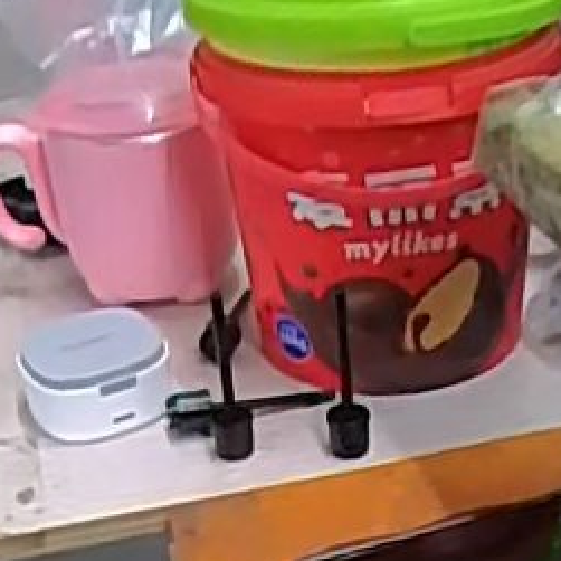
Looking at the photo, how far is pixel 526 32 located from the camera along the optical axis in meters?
0.424

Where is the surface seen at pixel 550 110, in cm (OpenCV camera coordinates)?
(7.1, -4.4, 33.8)

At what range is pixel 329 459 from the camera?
17.59 inches

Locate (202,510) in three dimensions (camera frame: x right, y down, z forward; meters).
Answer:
(-0.026, 0.077, 0.424)

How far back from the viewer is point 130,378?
1.537ft

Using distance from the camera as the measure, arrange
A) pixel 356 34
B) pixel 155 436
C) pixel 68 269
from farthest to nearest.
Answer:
pixel 68 269
pixel 155 436
pixel 356 34

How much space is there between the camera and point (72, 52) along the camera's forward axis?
0.592m

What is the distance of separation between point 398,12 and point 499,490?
0.153 m

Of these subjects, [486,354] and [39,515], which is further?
[486,354]

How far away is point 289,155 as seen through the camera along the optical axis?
1.440 ft

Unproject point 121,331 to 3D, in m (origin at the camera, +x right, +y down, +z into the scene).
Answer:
(-0.061, 0.020, 0.496)

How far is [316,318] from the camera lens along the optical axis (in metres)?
0.478

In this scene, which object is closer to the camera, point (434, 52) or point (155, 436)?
point (434, 52)

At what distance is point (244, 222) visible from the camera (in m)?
0.493

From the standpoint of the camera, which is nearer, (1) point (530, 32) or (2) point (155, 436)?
(1) point (530, 32)

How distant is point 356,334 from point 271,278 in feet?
0.165

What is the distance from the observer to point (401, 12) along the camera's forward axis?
1.331 feet

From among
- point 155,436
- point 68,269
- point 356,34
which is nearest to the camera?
point 356,34

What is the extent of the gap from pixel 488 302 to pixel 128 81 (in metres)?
0.180

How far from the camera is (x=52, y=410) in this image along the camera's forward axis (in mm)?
474

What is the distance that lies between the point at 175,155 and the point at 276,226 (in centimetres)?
6.5

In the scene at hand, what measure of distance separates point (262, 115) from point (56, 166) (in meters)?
0.148

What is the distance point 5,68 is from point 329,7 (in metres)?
0.415
